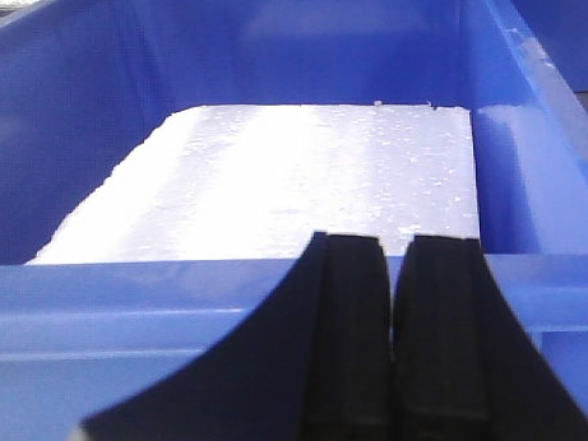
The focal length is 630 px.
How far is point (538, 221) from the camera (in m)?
0.261
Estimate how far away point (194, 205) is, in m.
0.379
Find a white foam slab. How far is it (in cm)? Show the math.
Location: (232, 181)
Endpoints: (103, 185), (474, 176)
Apparent size = sqrt((474 - 103)^2 + (185 - 176)^2) = 371 px
True size ≈ 24.0 cm
Depth = focal length * true size / apparent size = 630 * 24.0 / 371 = 40.8 cm
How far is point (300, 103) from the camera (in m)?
0.628
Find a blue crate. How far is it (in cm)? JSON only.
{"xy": [133, 46], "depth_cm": 57.7}
